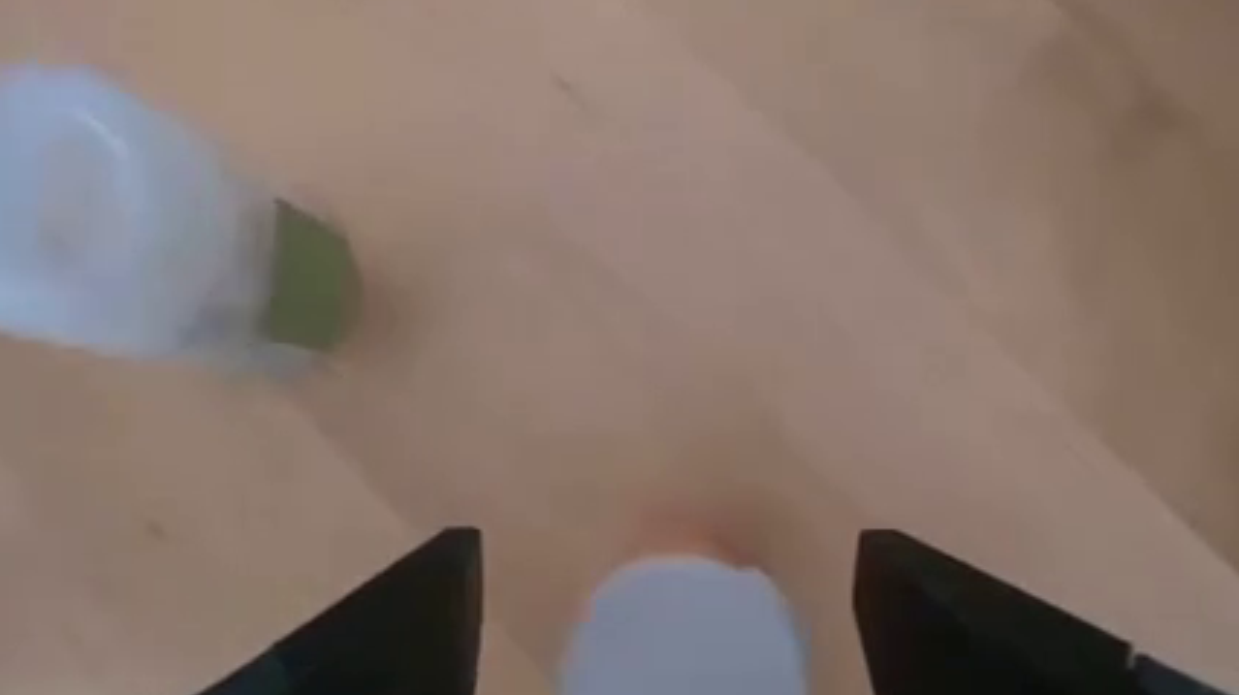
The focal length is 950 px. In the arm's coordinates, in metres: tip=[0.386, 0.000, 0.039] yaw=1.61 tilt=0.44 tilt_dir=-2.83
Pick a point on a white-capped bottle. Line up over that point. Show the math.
White-capped bottle: at (679, 684)
Where the gripper would land: (682, 562)
Gap right in the picture: about 0.000 m
Gap up in the picture: about -0.011 m
Picture right, in the arm's axes = (cos(yaw), sin(yaw)) = (cos(1.61), sin(1.61)) = (-0.039, 0.999)
Picture up, in the arm's axes = (-sin(yaw), cos(yaw)) = (-0.999, -0.039)
Move = gap right * picture right + gap up * picture up = 0.000 * (-0.039, 0.999) + (-0.011) * (-0.999, -0.039) = (0.011, 0.000) m
New position = tip + move = (0.386, 0.000) + (0.011, 0.000) = (0.397, 0.000) m
Length of the move = sqrt(0.011^2 + 0.000^2) = 0.011 m
Lined up already (within 0.02 m)? 0.011 < 0.02, so yes
